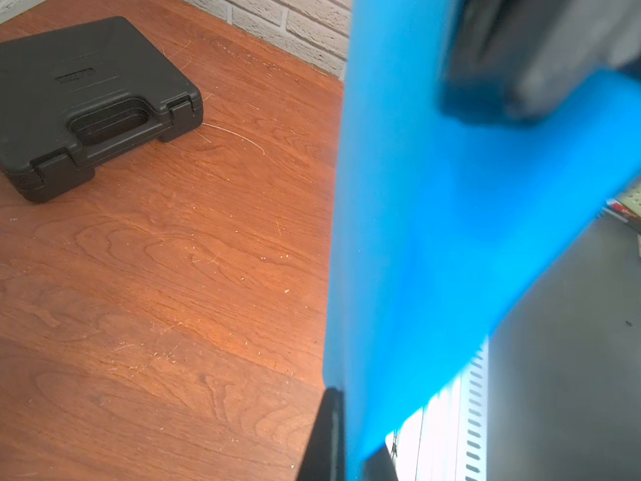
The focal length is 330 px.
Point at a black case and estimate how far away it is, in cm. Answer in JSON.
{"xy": [62, 99], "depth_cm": 39.4}
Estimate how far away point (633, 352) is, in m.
0.559
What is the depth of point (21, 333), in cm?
32.2
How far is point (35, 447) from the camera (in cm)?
28.7
